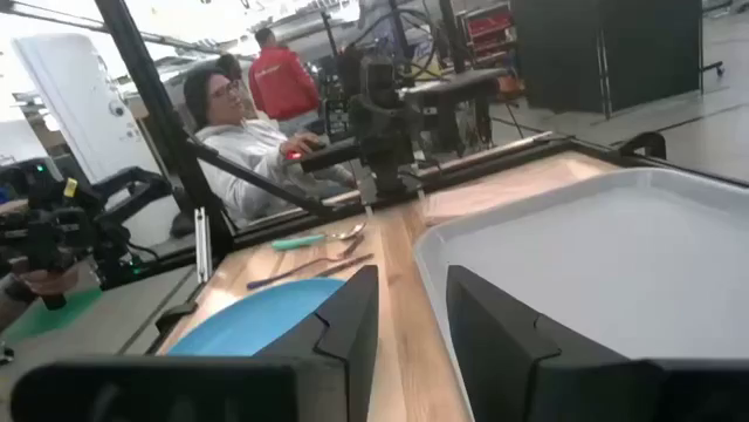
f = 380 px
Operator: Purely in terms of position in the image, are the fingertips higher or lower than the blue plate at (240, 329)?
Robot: higher
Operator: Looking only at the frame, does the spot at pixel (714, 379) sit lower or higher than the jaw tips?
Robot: lower
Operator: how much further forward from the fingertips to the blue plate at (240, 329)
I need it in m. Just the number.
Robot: 0.303
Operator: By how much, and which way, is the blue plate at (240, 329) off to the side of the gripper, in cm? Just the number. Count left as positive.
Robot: 18.3
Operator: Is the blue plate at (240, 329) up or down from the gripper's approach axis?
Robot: down
